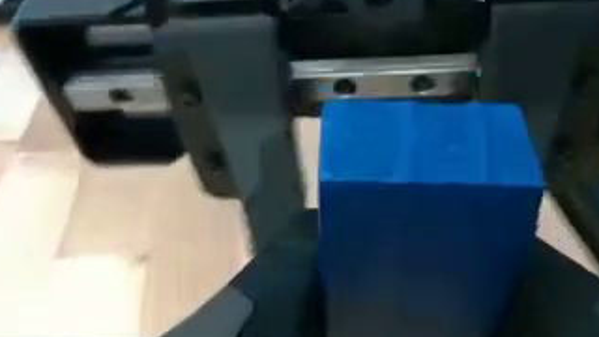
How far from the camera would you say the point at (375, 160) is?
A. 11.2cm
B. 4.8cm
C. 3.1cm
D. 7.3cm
D

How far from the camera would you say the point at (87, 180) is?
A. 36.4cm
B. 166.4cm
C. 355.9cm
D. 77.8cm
A

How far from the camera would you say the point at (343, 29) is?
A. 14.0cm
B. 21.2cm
A

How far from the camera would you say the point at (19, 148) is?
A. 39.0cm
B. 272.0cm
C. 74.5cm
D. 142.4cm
A

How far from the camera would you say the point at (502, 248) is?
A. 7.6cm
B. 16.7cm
A

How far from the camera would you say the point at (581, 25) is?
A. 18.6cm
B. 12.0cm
B

